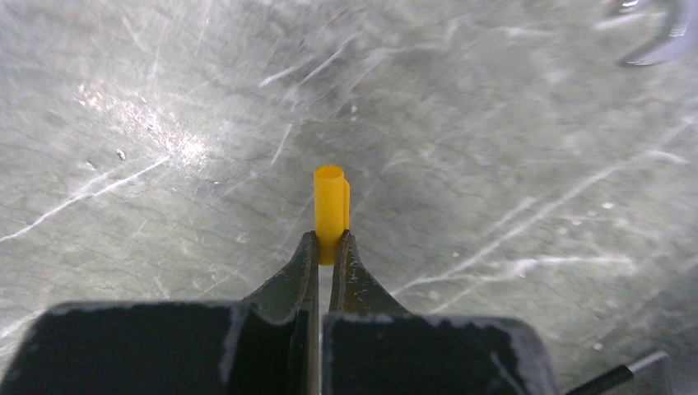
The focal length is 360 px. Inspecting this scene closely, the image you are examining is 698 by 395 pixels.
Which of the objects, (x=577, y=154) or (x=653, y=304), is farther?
(x=653, y=304)

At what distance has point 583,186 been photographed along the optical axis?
0.195 m

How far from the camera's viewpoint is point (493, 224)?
0.194 m

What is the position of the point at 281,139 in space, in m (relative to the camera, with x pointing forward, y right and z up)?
(0.153, -0.028, 0.026)

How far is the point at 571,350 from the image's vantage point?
26.0 cm

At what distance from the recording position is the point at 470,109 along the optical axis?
16.3 cm

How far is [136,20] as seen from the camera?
0.124 metres

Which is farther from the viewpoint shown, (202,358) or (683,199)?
(683,199)

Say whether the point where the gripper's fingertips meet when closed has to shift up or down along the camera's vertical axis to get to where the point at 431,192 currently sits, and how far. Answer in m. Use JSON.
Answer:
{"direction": "up", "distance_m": 0.021}

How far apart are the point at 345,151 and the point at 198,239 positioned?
79 millimetres

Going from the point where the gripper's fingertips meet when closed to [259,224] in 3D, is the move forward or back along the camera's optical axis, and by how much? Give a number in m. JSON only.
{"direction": "forward", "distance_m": 0.018}

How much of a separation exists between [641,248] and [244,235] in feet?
0.806

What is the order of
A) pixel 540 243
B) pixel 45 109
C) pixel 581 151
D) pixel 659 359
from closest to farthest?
1. pixel 45 109
2. pixel 581 151
3. pixel 540 243
4. pixel 659 359

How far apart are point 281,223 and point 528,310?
17.3cm

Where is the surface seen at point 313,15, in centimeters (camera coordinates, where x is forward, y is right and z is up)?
(13.4, -1.3, 7.0)

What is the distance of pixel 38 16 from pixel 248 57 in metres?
0.069

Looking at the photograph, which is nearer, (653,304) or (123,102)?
(123,102)

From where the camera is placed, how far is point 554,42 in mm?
157

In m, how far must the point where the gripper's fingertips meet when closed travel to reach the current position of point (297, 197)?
0.030

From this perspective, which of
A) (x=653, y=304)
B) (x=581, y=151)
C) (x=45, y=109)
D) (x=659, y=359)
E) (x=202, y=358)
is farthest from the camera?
(x=659, y=359)

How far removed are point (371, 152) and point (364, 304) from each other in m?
0.095

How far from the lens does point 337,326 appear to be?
36 millimetres

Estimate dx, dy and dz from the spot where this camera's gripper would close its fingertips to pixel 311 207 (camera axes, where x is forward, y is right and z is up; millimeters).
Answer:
(20, -11, 14)

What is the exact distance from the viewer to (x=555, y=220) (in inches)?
7.95

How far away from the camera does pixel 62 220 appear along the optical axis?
14.9cm

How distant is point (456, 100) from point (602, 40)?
0.241 ft

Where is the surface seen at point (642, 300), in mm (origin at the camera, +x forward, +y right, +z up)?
(250, 210, -72)
